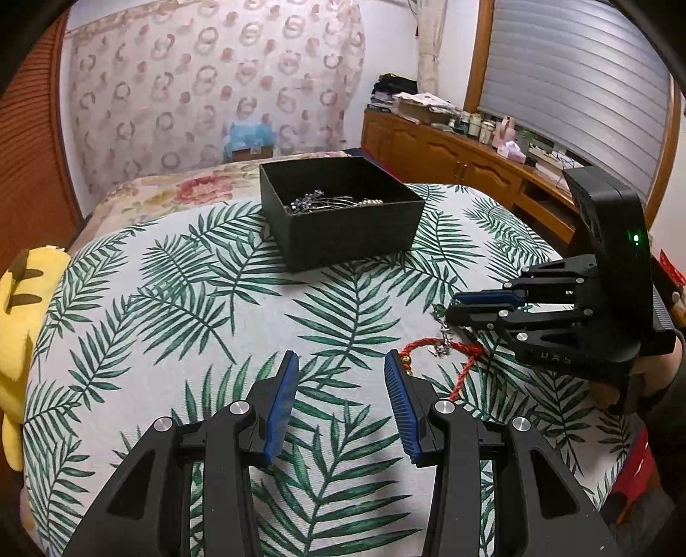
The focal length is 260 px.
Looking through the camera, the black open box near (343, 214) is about 19.5 cm away.
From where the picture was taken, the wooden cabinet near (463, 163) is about 128.3 cm away.
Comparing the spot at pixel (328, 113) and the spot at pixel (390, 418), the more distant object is the spot at pixel (328, 113).
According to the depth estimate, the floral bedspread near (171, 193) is 91.9 cm from the camera.
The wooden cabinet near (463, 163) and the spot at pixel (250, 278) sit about 151.4 cm from each other.
